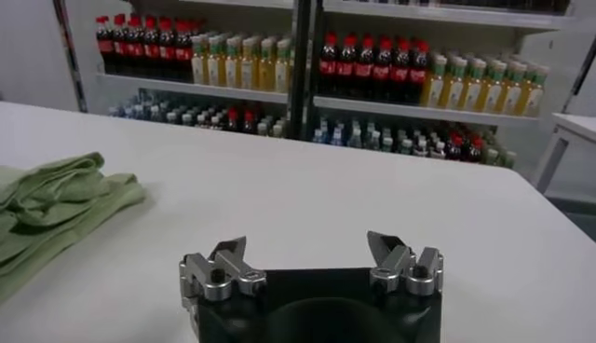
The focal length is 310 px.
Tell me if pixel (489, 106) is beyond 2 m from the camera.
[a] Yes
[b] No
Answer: b
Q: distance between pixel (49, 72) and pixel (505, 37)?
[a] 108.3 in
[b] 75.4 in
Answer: a
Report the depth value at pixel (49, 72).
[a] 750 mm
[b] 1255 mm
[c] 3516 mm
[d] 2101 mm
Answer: d
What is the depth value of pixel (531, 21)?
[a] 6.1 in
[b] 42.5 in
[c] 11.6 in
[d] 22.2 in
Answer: b
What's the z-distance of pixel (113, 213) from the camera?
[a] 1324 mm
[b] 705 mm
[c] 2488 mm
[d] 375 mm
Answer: d
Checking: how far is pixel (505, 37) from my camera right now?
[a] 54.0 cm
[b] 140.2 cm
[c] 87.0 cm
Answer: b
